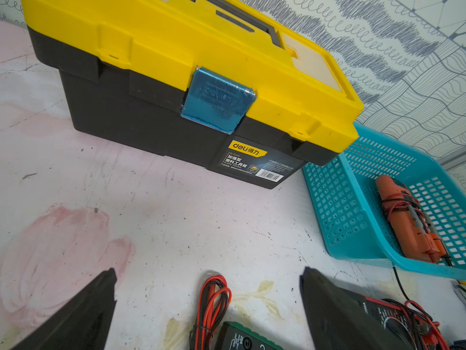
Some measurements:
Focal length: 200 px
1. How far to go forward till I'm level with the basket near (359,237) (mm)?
~134 millimeters
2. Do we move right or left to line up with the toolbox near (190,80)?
left
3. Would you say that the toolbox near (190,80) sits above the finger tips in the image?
yes
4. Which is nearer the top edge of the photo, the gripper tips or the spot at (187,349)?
the gripper tips
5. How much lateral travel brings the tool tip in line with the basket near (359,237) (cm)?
20.2 centimeters to the right
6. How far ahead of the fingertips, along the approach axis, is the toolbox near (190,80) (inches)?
~5.7 inches
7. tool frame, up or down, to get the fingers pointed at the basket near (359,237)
down
